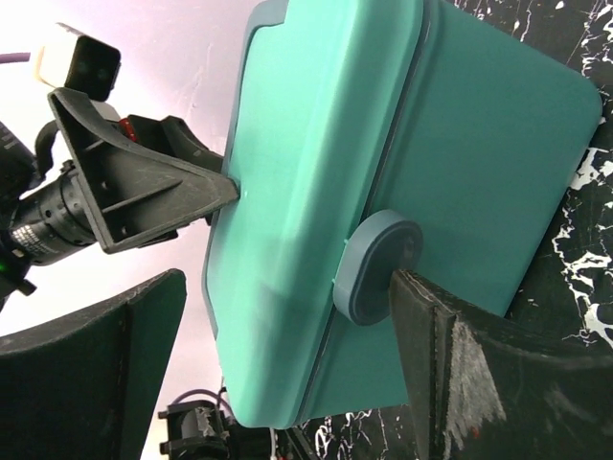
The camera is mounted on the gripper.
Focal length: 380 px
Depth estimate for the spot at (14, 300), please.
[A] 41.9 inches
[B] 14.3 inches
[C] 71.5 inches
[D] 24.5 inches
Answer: D
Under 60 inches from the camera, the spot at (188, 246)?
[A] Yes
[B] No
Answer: A
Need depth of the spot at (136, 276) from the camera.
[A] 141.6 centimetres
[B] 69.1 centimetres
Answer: B
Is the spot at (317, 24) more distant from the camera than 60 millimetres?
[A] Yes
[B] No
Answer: A
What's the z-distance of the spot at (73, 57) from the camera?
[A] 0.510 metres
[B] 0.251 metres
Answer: B
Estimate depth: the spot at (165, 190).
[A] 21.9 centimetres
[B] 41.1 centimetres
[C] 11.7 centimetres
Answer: A
